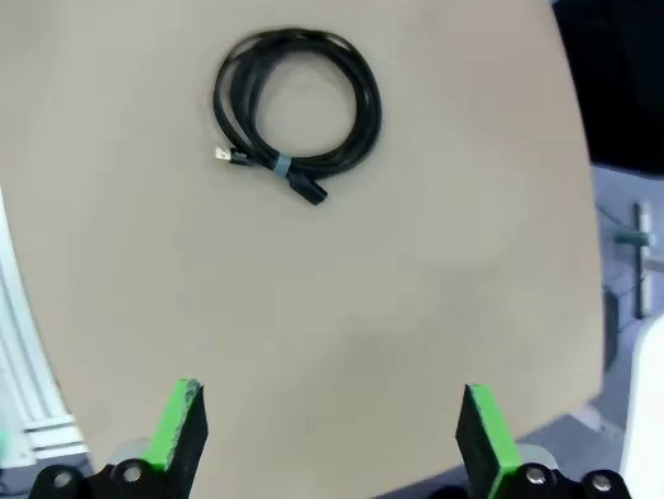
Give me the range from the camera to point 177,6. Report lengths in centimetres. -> About 35.5 centimetres.
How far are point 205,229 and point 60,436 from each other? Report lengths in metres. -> About 0.392 metres.
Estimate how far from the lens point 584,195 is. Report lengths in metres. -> About 0.468 metres.
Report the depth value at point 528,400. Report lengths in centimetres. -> About 48.3 centimetres.
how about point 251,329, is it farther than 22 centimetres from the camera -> Yes.
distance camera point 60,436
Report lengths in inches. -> About 20.0 inches.
